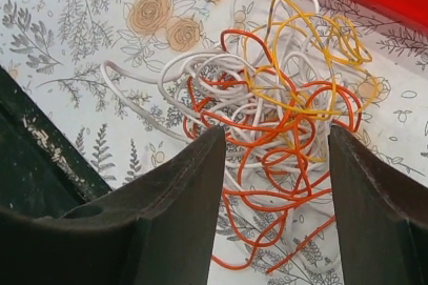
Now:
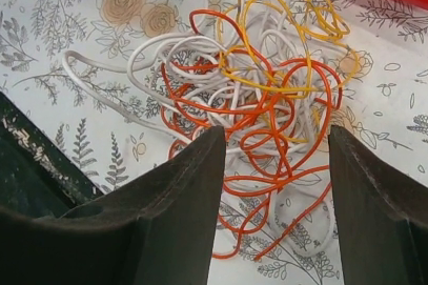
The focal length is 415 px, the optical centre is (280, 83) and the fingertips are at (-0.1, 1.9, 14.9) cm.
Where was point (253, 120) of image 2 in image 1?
[273, 137]
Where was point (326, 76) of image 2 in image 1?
[349, 100]
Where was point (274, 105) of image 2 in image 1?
[297, 125]
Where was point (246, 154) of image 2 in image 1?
[263, 169]
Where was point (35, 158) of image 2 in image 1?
[52, 159]
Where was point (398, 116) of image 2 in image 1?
[412, 142]
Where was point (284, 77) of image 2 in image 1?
[307, 98]
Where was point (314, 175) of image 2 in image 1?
[330, 195]
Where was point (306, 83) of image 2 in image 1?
[328, 106]
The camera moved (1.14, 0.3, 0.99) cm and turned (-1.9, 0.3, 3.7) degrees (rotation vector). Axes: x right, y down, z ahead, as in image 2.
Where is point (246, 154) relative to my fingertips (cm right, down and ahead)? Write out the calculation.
Match in image 1: (263, 169)
Lens distortion: small
Without the rotation = (263, 169) rotated by (1.9, -0.3, -3.7) degrees = (266, 156)
Parallax in x = 266 - 246 = 20 px
Pixels from centre = 266 - 280 = -14 px
Depth = (focal length * move right - pixels from centre * move ahead) / parallax = (415 * 1.14 - (-14) * 0.99) / 20 = (473.1 - (-13.86)) / 20 = 486.96 / 20 = 24.3 cm
Right of the camera = (x - centre x) * depth / focal length = (246 - 280) * 24.3 / 415 = -2.0 cm
Down from the camera = (y - centre y) * depth / focal length = (154 - 83) * 24.3 / 415 = 4.2 cm
From the fingertips = (right, down, depth) - fingertips = (-2.0, 4.2, 24.3) - (-0.1, 1.9, 14.9) = (-1.9, 2.3, 9.4) cm
Is that point where the fingertips would close? no
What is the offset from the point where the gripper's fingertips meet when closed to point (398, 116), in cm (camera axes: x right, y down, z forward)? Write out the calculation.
Match in image 1: (412, 142)
Lens distortion: small, but the shift is too small to rely on once the turn is undone
Depth by eye ≈ 22.0 cm
Right of the camera = (x - centre x) * depth / focal length = (398 - 280) * 22.0 / 415 = 6.3 cm
Down from the camera = (y - centre y) * depth / focal length = (116 - 83) * 22.0 / 415 = 1.7 cm
From the fingertips = (right, down, depth) - fingertips = (6.3, 1.7, 22.0) - (-0.1, 1.9, 14.9) = (6.4, -0.2, 7.1) cm
Is that point where the fingertips would close? no
